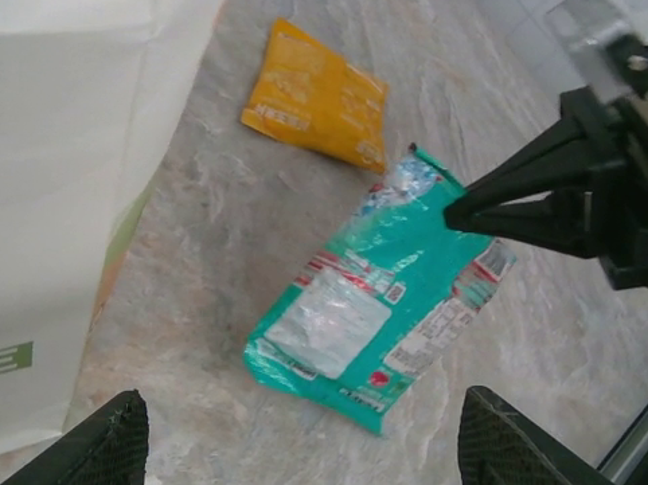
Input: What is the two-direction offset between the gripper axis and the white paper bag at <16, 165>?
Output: 5 cm to the left and 4 cm up.
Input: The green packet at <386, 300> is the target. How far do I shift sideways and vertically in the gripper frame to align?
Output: 5 cm to the right and 10 cm down.
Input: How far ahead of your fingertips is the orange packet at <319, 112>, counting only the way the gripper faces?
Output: 38 cm.
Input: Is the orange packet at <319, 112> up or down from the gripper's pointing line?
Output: Down.
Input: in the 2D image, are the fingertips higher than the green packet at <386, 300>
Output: No.
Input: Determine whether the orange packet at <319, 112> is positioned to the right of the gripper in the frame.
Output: Yes.
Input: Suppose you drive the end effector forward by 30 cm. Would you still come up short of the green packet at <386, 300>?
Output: No.
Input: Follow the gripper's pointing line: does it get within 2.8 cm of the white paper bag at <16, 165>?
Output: No.
